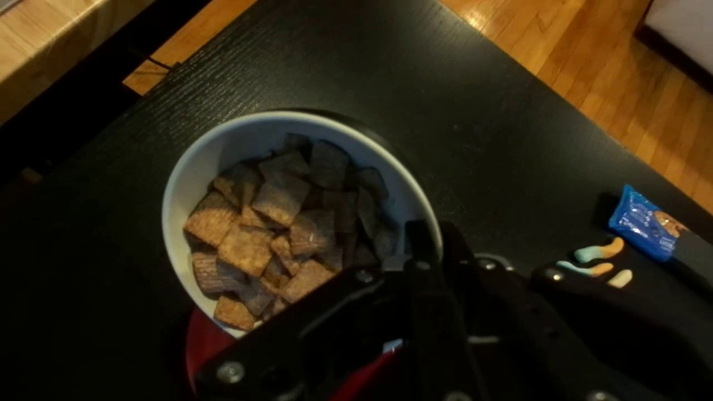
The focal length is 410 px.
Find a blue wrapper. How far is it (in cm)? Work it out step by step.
Location: (639, 221)
Edge pixels: (617, 205), (674, 247)
Apparent span = √((674 − 617)² + (247 − 205)²) = 71 px
Actual span ≈ 6.4 cm
Depth = focal length × actual span ÷ apparent span = 410 × 6.4 ÷ 71 = 37.0 cm
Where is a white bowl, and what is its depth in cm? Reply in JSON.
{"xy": [243, 140], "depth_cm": 17.0}
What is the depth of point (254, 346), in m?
0.092
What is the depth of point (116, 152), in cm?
29.0
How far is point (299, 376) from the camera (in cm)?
8.6
